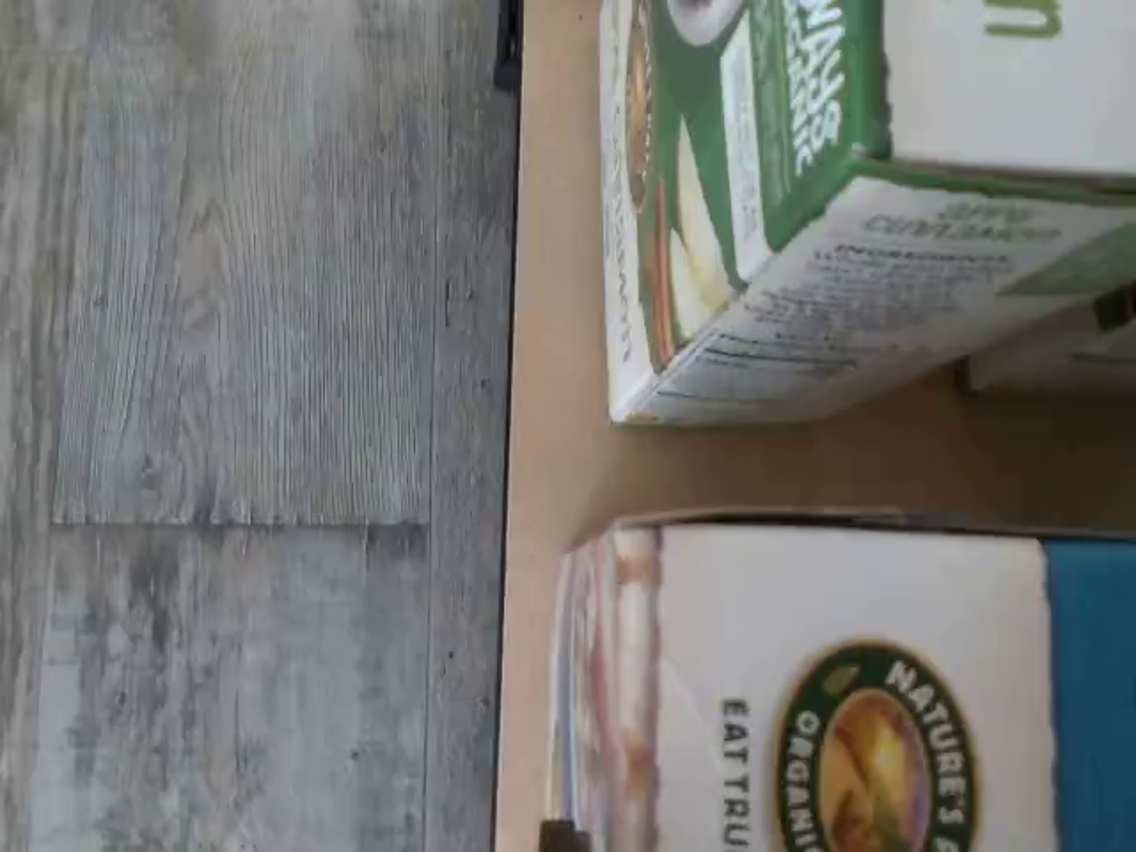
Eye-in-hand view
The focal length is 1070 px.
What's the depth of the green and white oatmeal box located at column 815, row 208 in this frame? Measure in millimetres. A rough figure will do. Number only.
138
